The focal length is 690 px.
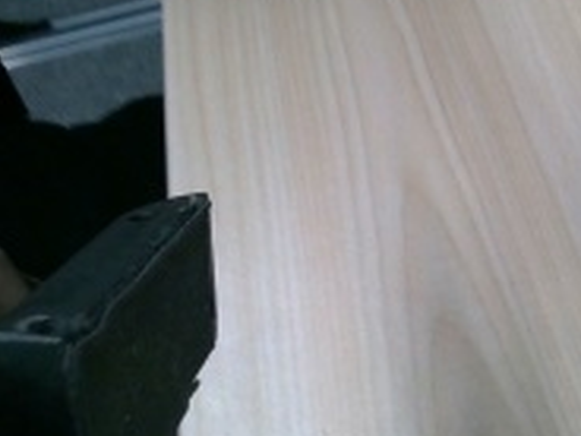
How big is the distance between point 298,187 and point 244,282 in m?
0.031

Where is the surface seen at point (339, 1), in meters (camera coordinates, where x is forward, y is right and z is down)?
(0.228, 0.017, -0.073)

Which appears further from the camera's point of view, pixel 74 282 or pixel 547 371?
pixel 547 371

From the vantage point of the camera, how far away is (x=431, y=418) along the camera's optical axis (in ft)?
0.510

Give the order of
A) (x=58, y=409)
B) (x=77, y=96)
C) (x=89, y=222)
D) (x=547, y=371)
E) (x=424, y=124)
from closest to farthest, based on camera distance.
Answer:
(x=58, y=409) < (x=547, y=371) < (x=424, y=124) < (x=89, y=222) < (x=77, y=96)

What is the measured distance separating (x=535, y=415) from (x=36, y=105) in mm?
1164

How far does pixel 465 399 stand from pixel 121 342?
10.2cm

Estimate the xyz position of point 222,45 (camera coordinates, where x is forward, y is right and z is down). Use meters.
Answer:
(0.230, -0.022, -0.057)

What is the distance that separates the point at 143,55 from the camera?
3.909 feet

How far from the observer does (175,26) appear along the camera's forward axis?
9.44 inches

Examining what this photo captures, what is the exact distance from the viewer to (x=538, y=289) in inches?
6.40

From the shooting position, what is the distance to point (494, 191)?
179 millimetres

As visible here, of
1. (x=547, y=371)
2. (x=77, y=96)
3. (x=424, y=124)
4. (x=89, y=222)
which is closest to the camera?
(x=547, y=371)

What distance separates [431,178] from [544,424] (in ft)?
0.232

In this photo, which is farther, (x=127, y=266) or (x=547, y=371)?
(x=547, y=371)

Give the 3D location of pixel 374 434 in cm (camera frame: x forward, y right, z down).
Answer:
(15.7, 1.9, 4.9)

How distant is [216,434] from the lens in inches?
6.60

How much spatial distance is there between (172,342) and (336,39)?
0.152m

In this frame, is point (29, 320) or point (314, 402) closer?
point (29, 320)

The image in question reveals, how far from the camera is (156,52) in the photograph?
118.9cm

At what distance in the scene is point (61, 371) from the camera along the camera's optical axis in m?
0.068

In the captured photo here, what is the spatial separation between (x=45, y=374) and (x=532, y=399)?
0.380 feet

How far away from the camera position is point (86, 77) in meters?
1.198
